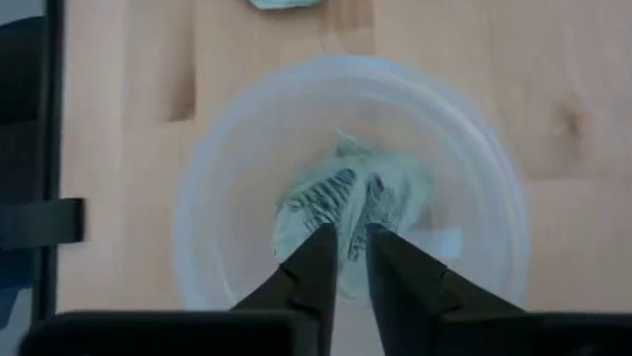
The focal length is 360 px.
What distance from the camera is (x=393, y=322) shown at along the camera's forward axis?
80 millimetres

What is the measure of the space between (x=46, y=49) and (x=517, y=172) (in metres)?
0.269

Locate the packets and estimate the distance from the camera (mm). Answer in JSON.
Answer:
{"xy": [346, 197], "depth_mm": 137}

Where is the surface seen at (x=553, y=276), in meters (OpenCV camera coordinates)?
(0.089, 0.037, 0.133)

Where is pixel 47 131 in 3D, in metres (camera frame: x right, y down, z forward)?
(-0.162, -0.028, 0.213)

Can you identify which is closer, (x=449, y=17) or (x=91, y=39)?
(x=449, y=17)

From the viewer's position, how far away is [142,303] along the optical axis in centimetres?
18.3

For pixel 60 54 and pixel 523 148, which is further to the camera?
pixel 60 54

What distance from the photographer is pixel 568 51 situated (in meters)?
0.139

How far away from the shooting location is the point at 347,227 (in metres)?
0.135

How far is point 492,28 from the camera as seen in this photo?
14.7 centimetres

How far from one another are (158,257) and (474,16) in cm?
18.7

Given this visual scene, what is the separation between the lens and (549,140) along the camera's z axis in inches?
5.42

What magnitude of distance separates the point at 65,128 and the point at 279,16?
5.64 inches

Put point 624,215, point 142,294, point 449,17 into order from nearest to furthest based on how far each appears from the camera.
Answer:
point 624,215, point 449,17, point 142,294

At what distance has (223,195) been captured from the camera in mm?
173

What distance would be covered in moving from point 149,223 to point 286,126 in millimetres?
89

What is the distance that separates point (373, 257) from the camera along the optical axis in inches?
3.72
